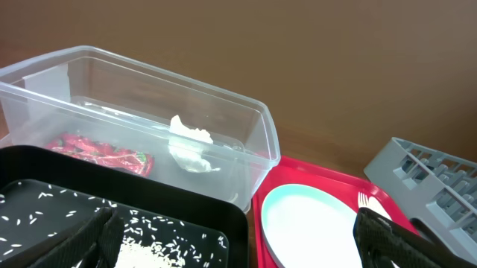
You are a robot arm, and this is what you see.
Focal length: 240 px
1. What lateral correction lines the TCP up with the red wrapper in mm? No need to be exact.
left by 180 mm
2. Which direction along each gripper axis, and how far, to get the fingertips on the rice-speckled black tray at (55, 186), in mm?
left by 208 mm, down by 100 mm and forward by 147 mm
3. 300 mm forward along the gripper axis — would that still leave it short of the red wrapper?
no
